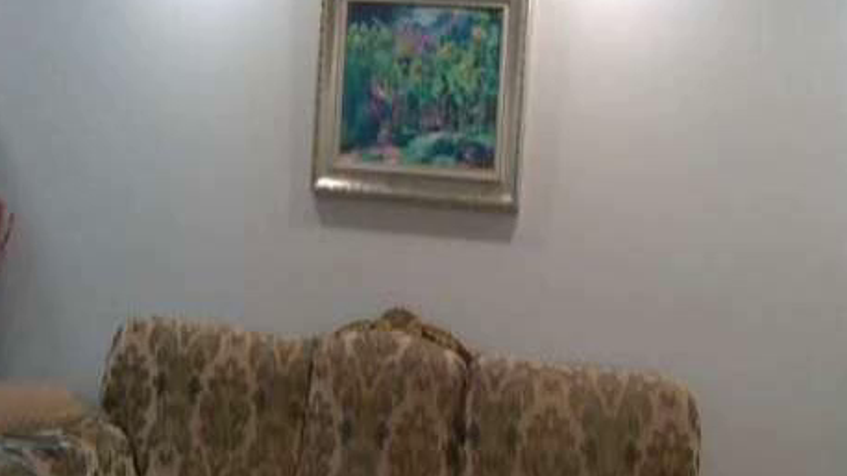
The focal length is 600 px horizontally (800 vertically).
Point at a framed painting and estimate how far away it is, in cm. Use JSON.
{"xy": [420, 84], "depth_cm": 224.3}
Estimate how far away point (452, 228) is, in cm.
224.3
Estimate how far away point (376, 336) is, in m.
2.043
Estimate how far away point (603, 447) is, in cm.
185.3
